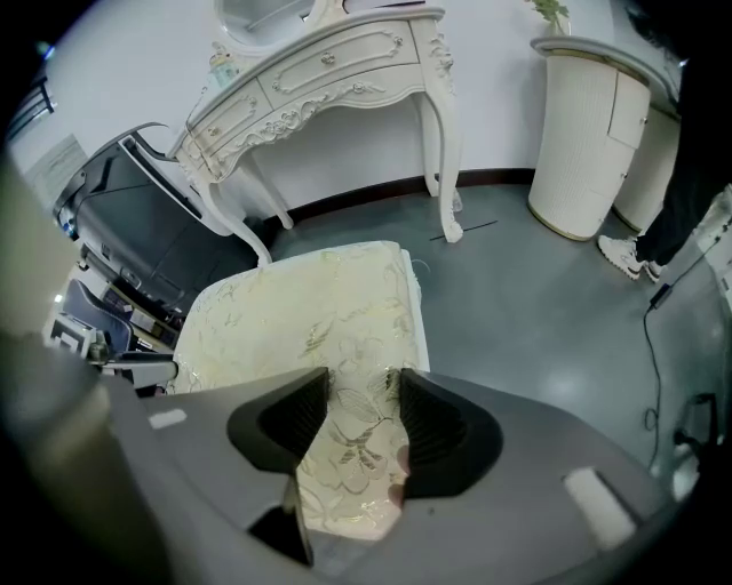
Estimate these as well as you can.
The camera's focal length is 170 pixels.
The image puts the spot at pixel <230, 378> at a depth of 11.6 centimetres.
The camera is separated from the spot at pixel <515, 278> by 50.7 centimetres.
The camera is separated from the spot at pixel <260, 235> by 101.0 centimetres.
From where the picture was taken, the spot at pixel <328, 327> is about 11.3 centimetres away.
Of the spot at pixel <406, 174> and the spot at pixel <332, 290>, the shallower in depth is the spot at pixel <332, 290>.
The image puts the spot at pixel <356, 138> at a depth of 70.4 centimetres.
